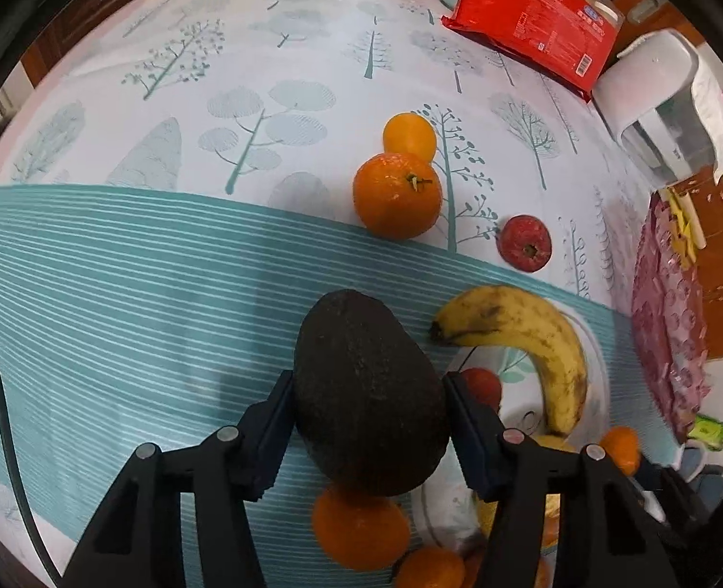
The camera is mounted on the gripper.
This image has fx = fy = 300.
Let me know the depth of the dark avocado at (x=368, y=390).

8.2 centimetres.

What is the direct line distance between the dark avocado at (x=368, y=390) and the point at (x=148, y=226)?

13.6 centimetres.

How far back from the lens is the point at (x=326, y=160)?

15.5 centimetres.

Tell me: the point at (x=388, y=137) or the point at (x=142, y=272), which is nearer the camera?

The point at (x=142, y=272).

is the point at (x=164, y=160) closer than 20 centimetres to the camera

Yes.

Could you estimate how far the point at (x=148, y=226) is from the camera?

12.2 centimetres.

